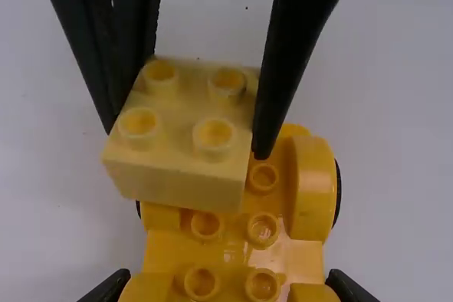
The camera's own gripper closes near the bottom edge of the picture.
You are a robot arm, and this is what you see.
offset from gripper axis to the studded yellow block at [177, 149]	Left 1.1 cm / up 4.8 cm
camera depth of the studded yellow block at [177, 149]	6.9 cm
